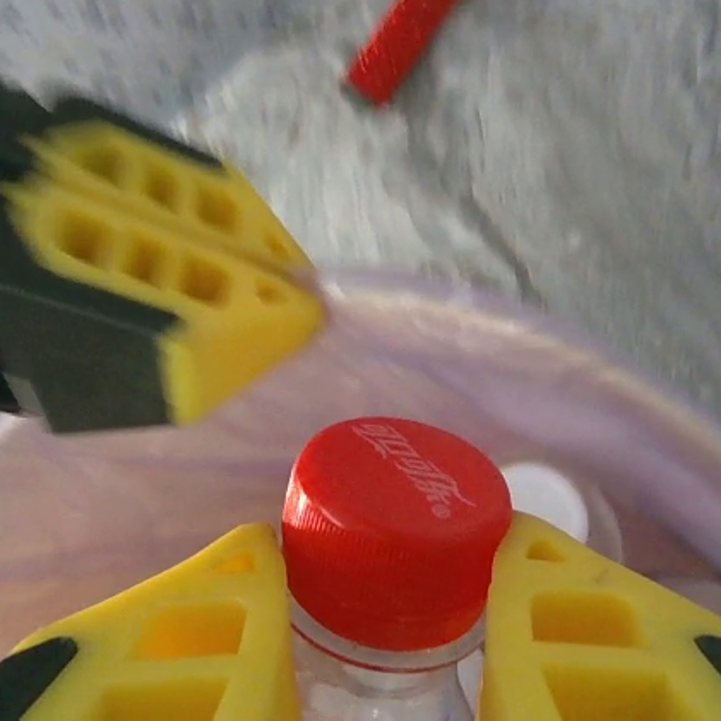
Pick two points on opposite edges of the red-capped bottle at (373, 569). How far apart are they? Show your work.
Real size ≈ 2.5 cm
Opposite edges: (288, 569), (490, 569)
Apparent size = 490 - 288 = 202 px
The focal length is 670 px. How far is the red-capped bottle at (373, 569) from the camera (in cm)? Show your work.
Depth = focal length · real size / apparent size = 670 · 2.5 / 202 = 8.3 cm
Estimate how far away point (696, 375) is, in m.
0.388
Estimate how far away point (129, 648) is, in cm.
6.2
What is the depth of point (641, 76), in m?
0.462
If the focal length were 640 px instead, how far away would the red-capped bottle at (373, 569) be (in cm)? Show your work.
Depth = focal length · real size / apparent size = 640 · 2.5 / 202 = 7.9 cm
